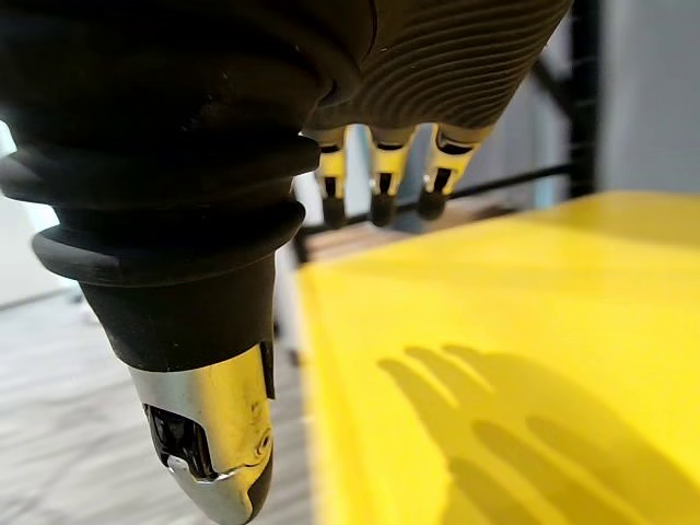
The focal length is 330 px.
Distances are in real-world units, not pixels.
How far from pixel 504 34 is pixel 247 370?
0.300 ft

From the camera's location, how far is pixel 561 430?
14.6 centimetres

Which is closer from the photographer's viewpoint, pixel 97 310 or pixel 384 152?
pixel 97 310

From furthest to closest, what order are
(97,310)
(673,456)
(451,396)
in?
(451,396)
(673,456)
(97,310)

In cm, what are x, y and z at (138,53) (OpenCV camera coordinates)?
(-2.5, -2.7, 4.0)

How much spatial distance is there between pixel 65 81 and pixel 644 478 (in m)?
0.193

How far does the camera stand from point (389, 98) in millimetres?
81

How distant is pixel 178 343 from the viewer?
0.218ft

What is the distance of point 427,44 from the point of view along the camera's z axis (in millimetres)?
67

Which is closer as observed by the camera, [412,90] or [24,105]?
[24,105]

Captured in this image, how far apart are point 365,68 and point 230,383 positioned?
76mm

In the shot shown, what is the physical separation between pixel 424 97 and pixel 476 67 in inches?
0.49

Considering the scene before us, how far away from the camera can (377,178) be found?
0.154m

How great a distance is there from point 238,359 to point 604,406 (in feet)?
0.558

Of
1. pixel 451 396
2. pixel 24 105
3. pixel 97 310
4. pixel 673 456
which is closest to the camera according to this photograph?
pixel 24 105

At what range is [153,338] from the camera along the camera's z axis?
2.56 inches

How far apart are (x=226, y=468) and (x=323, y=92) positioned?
0.301 ft

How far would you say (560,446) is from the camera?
0.457 feet

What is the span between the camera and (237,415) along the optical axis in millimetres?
81

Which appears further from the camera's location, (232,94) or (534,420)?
(534,420)

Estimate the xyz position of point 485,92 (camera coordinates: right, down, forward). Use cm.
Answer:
(3.6, -4.5, 8.2)

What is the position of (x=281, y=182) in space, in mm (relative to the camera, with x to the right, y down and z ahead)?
(-11, -18, 64)

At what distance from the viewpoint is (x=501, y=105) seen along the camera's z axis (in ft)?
0.290
